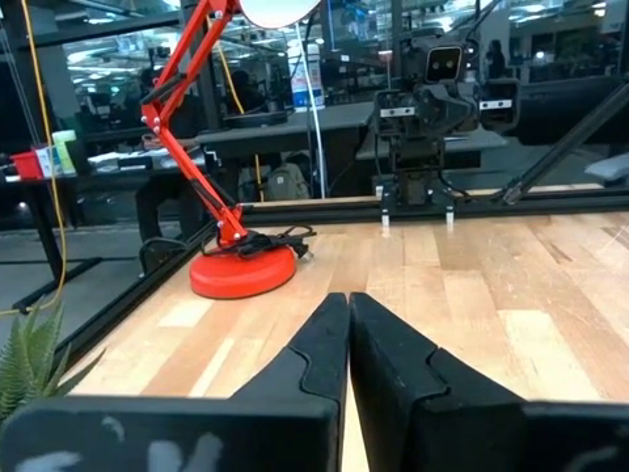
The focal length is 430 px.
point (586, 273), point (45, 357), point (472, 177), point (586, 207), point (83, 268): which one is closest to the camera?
point (45, 357)

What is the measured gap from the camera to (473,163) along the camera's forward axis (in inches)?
41.44

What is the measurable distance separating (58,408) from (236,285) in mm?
505

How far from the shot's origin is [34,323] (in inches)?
11.46

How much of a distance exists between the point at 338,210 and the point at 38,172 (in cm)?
210.6

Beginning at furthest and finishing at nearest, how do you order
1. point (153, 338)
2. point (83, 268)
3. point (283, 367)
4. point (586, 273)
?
1. point (83, 268)
2. point (586, 273)
3. point (153, 338)
4. point (283, 367)

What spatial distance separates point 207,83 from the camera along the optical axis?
1.14m

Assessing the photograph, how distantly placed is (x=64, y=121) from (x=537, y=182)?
158.61 inches

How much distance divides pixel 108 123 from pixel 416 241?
3660 millimetres

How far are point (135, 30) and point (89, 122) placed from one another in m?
0.88

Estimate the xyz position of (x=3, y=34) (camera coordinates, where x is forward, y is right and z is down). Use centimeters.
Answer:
(338.6, -256.2, -165.6)

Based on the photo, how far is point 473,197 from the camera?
0.75 metres

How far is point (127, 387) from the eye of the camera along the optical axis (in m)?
0.39

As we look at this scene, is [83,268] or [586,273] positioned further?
[83,268]

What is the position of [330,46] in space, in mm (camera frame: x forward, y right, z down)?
(1000, 38, -445)

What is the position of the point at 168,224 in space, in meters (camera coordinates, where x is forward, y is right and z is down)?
(3.375, -1.176, -0.089)

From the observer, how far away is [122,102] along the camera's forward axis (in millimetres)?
3543

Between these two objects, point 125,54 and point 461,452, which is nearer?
point 461,452

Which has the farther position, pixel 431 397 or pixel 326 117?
pixel 326 117

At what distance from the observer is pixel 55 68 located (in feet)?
11.67

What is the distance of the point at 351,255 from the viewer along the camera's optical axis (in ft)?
2.08

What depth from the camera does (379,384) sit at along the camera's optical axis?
0.08 m

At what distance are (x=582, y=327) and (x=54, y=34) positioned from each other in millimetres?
4309
